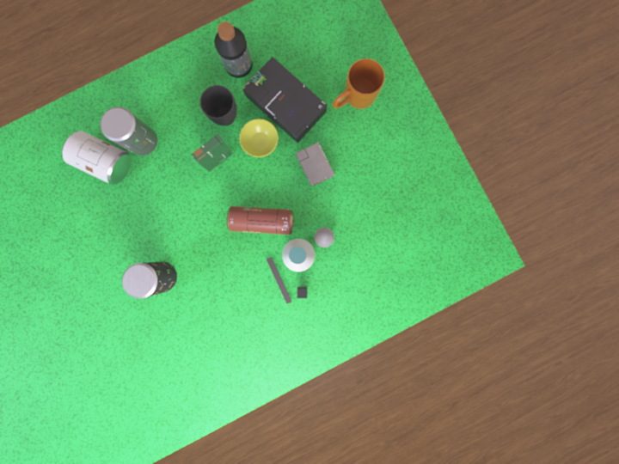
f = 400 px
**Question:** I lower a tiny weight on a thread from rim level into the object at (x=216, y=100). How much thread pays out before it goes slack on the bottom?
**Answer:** About 0.08 metres.

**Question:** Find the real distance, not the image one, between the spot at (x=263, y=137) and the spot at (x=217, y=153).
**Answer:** About 0.12 metres.

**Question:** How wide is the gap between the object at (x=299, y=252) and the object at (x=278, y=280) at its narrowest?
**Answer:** About 0.03 metres.

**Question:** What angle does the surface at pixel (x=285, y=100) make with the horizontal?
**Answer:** About 0°.

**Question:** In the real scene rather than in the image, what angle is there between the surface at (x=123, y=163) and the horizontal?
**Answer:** About 90°.

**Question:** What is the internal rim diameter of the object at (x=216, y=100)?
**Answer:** About 0.06 metres.

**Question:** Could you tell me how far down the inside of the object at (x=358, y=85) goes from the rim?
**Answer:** About 0.08 metres.

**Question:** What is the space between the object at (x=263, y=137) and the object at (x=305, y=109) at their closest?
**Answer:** About 0.01 metres.

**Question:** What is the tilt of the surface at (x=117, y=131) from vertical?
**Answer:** About 90°.

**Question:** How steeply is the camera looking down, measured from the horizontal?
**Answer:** About 87°.

